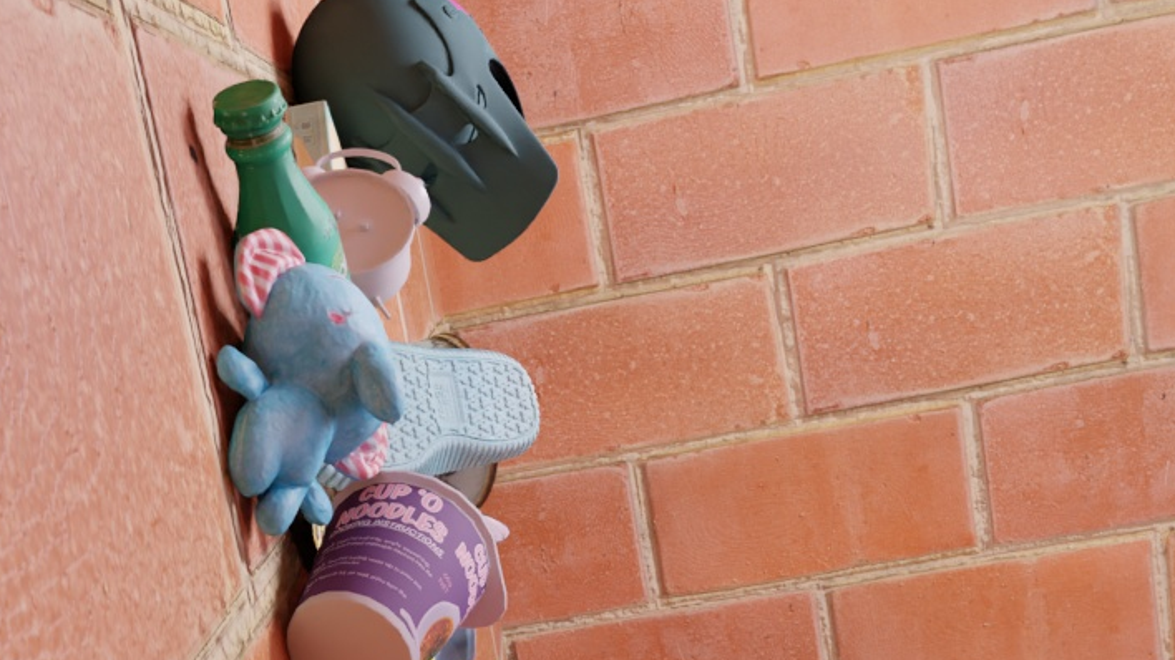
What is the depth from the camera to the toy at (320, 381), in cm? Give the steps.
Edges: (279, 230), (314, 525)
Real size across the view: about 17.6 cm
Size in pixels = sqrt((314 - 279)^2 + (525 - 230)^2) = 297 px
Focal length: about 1520 px
Distance = focal length * real size / size in pixels = 1520 * 17.6 / 297 = 90.1 cm
